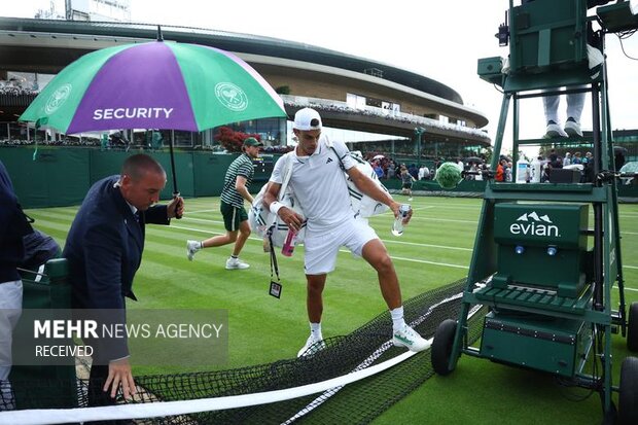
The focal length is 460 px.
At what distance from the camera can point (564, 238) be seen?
3271 millimetres

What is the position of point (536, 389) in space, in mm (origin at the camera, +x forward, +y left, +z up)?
(3543, -1680, -1366)

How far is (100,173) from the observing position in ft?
69.3

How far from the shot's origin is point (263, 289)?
260 inches

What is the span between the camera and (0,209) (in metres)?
2.42

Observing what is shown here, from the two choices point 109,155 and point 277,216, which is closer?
point 277,216

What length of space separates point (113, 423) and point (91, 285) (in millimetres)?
812

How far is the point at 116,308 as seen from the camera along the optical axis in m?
2.52

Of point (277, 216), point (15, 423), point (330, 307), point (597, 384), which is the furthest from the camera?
point (330, 307)

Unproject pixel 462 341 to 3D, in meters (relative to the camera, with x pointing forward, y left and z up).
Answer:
(3.77, -1.18, -1.06)

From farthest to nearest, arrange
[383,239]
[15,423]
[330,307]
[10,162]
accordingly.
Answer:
[10,162]
[383,239]
[330,307]
[15,423]

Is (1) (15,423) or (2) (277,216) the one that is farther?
(2) (277,216)

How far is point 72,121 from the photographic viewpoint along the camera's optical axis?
2717mm

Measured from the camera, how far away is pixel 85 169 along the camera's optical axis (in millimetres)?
20594

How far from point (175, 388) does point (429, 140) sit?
79880mm

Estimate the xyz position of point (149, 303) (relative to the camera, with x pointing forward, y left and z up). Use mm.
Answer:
(6055, 2233, -1194)

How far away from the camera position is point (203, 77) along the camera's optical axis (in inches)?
114

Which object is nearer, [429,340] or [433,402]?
[433,402]

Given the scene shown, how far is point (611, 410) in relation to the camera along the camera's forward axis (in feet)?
9.57

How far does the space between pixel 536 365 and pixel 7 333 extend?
131 inches

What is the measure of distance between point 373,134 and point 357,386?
67.8 m

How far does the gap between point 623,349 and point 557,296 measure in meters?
1.66

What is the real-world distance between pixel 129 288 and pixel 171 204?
0.86 meters
